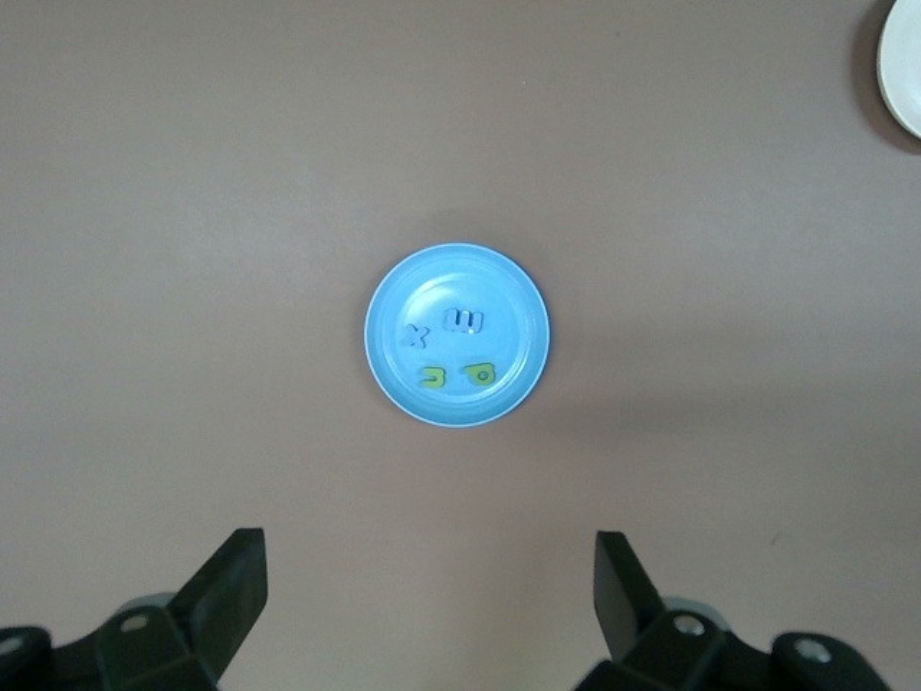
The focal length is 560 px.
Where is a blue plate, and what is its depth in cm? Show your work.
Pixel: (396, 380)
Edge pixels: (364, 335), (550, 335)
Apparent size = 550 − 364 = 186 px
True size ≈ 20.1 cm
Depth = focal length × true size / apparent size = 560 × 20.1 / 186 = 60.5 cm
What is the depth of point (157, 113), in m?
0.594
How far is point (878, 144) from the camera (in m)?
0.605
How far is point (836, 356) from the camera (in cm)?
63.3
